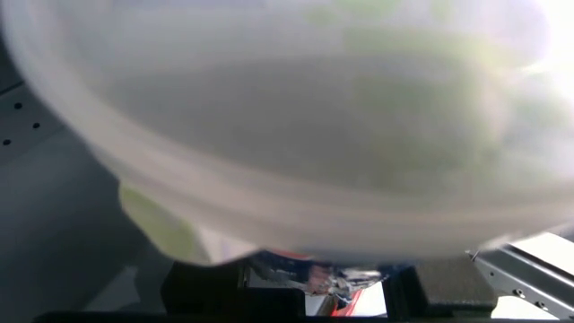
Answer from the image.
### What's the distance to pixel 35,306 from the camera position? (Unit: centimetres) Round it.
18

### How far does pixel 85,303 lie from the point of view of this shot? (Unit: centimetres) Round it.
19

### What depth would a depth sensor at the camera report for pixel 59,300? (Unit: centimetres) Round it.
19

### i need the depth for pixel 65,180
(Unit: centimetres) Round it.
23

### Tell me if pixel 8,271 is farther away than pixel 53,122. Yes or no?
no

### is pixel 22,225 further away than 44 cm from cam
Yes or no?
no

